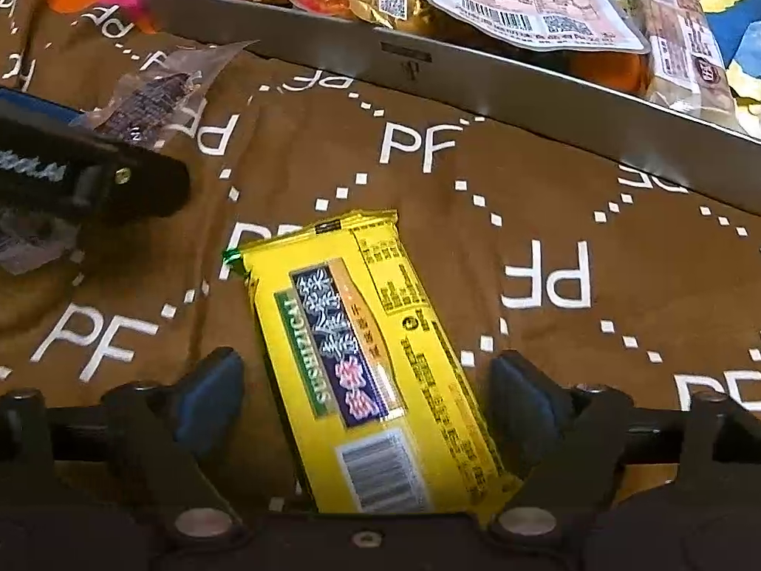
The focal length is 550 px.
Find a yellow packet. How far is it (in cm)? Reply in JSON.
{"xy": [387, 425], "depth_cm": 13.7}
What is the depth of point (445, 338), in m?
0.15
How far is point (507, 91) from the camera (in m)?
0.21
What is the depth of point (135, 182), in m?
0.14
